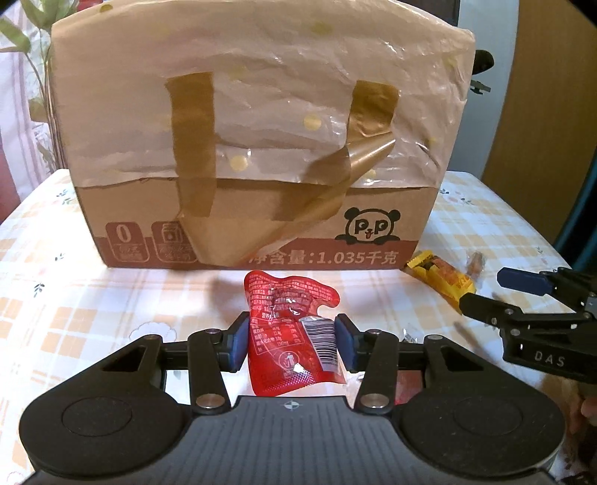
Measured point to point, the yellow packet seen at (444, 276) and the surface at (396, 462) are 220 mm apart.
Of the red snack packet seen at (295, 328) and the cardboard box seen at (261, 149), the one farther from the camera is the cardboard box.
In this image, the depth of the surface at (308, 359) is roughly 125 mm.
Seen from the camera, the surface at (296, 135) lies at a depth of 160 mm.
